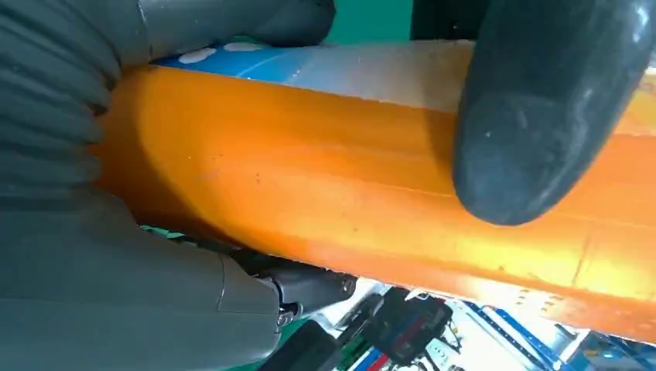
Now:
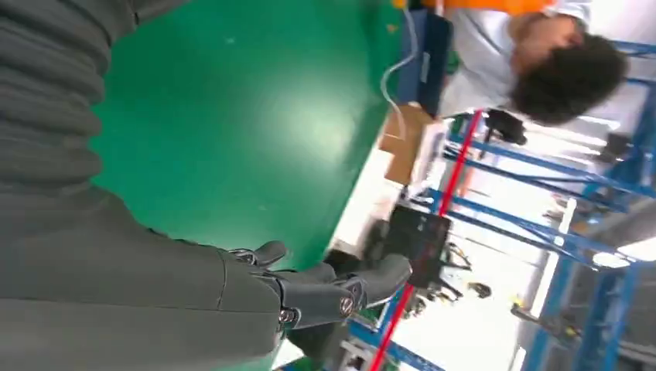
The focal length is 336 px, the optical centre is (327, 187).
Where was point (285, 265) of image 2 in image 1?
hidden
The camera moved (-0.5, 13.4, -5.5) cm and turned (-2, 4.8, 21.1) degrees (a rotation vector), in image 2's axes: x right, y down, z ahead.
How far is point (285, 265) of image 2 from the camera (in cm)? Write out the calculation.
Same point in image 1: hidden, so can't triangulate
Depth by eye: about 67.5 cm
